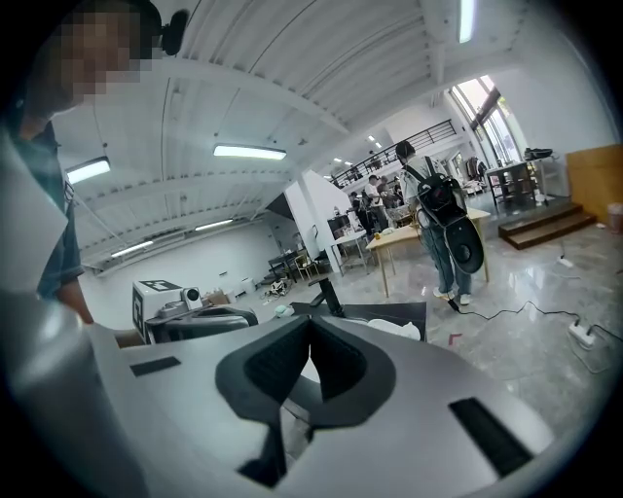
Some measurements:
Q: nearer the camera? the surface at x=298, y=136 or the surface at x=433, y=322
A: The surface at x=433, y=322
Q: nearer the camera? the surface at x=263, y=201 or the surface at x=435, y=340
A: The surface at x=435, y=340
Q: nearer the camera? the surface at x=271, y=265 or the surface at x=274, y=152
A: The surface at x=274, y=152
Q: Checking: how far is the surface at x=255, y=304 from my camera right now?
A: 3.51 meters
